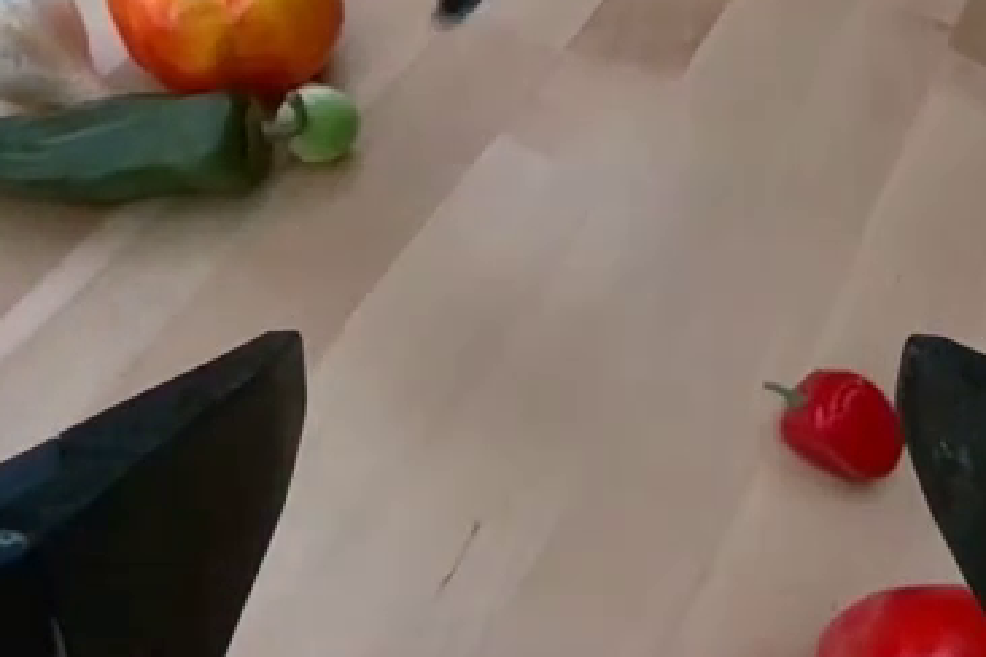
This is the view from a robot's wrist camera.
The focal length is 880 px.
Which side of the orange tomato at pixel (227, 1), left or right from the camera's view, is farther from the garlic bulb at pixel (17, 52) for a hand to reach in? right
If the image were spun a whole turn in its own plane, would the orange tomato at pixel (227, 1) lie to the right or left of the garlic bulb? right
